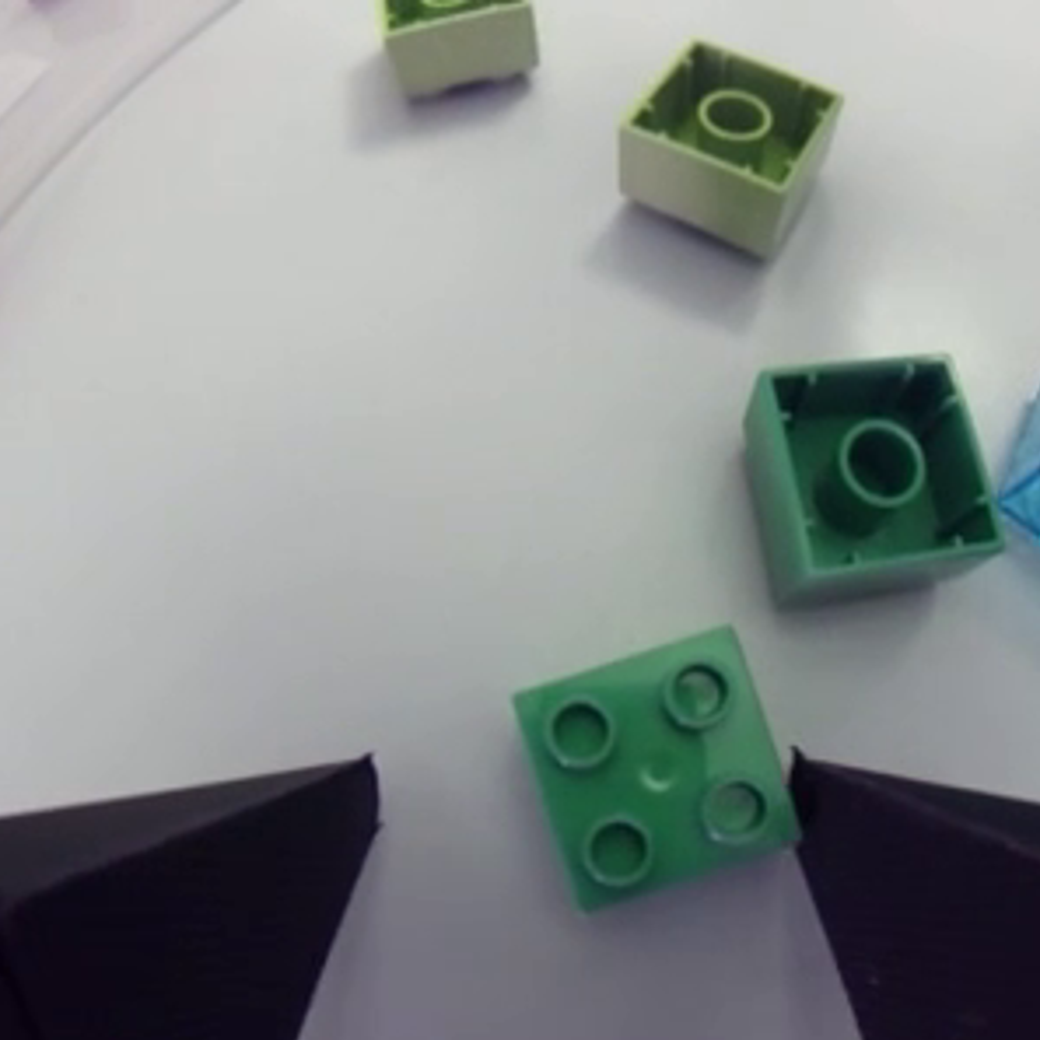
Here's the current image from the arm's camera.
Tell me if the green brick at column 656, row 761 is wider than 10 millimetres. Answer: yes
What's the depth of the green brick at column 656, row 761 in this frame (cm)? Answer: 10.2 centimetres
